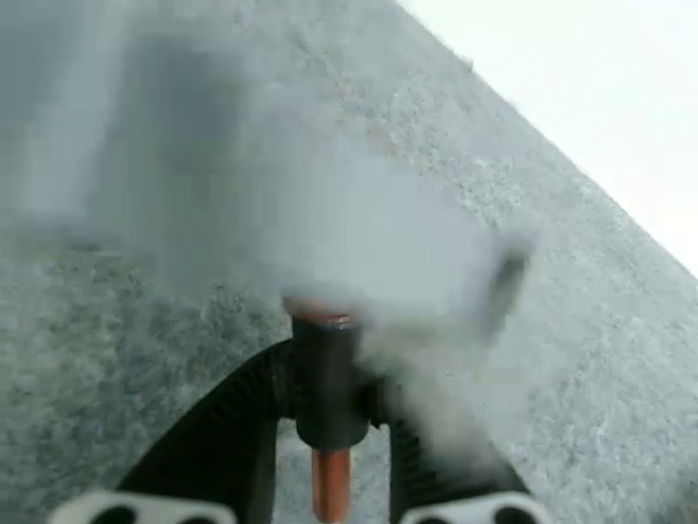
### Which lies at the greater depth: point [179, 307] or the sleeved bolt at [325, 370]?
point [179, 307]

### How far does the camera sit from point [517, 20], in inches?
16.2 inches

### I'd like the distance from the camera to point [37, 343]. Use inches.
6.4 inches

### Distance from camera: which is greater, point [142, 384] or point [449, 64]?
point [449, 64]

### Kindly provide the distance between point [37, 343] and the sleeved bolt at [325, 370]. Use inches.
4.4 inches

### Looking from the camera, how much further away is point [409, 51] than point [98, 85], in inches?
6.9 inches

